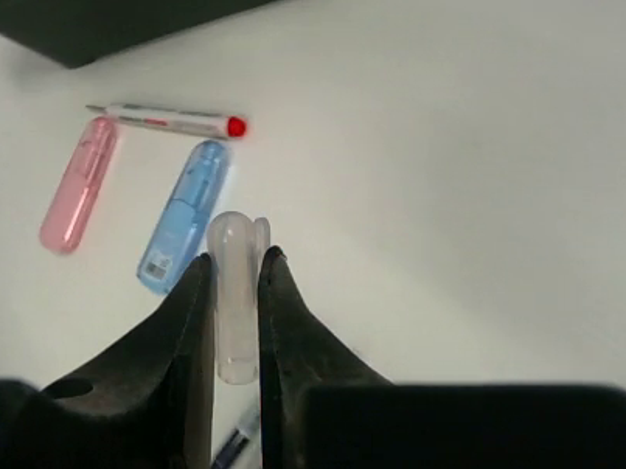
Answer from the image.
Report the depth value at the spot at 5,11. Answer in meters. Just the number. 0.324
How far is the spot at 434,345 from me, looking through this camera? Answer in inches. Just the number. 10.4
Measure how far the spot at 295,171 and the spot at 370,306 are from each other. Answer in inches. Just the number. 3.1
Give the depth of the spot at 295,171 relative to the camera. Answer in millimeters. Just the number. 309
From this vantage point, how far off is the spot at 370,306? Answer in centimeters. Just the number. 27.9
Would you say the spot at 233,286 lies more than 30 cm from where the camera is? Nope
